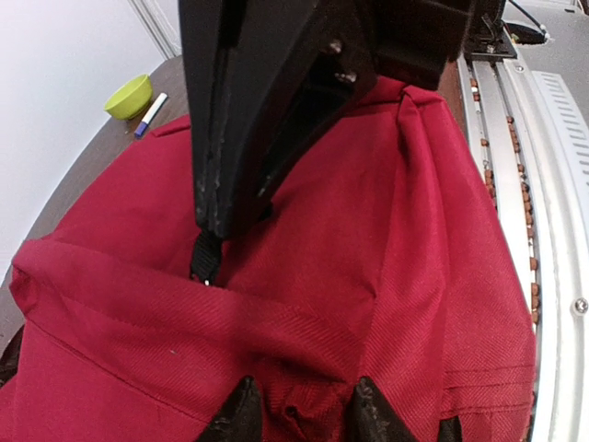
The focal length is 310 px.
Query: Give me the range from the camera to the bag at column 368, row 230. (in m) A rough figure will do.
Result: Looks like 0.13 meters.
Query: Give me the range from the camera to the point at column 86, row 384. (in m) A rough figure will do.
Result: Looks like 0.12 meters.
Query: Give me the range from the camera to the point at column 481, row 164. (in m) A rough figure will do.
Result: Looks like 0.22 meters.
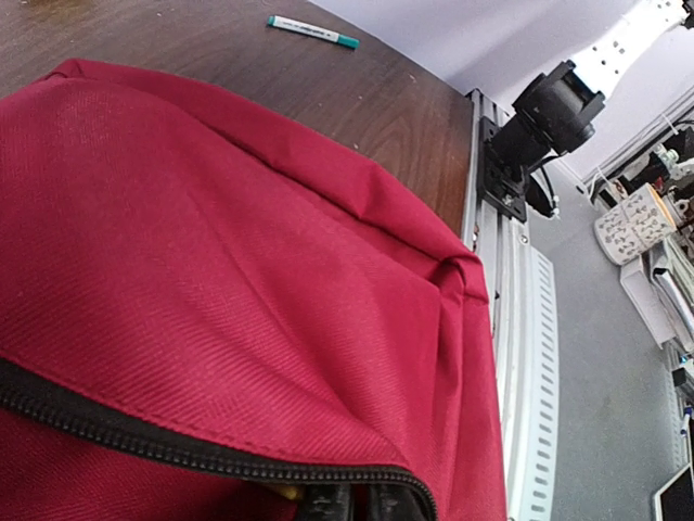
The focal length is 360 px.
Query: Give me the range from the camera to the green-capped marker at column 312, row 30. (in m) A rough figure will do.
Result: Looks like 0.38 meters.
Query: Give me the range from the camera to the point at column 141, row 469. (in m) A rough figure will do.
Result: Looks like 0.07 meters.
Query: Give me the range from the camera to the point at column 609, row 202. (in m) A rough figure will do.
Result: Looks like 0.67 meters.
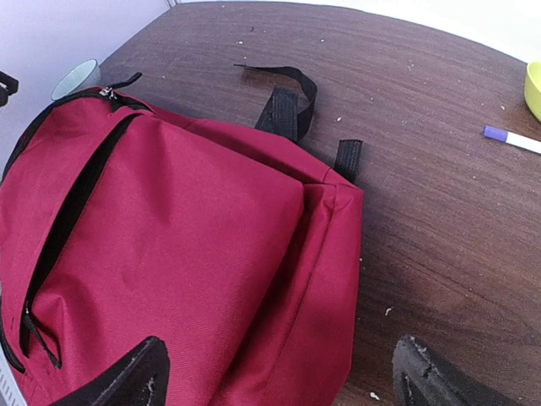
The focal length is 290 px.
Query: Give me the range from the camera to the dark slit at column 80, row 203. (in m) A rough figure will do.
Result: Looks like 0.18 meters.
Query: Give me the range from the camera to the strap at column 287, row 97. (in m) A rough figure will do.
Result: Looks like 0.27 meters.
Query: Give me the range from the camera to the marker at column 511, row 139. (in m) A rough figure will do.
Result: Looks like 0.24 meters.
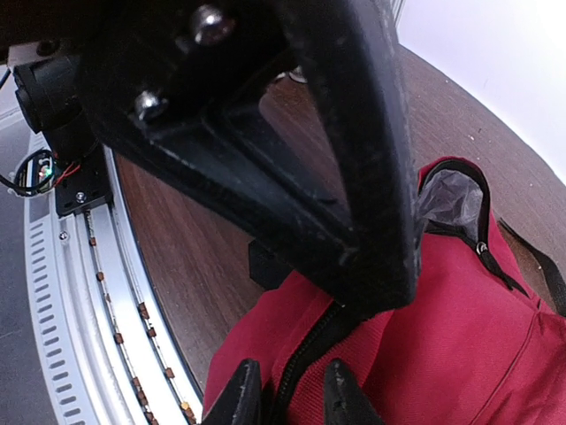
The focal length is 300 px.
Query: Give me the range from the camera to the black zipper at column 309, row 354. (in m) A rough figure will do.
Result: Looks like 0.09 meters.
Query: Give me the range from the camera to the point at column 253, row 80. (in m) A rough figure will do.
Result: Looks like 0.07 meters.
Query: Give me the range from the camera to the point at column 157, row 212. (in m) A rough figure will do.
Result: Looks like 0.29 meters.
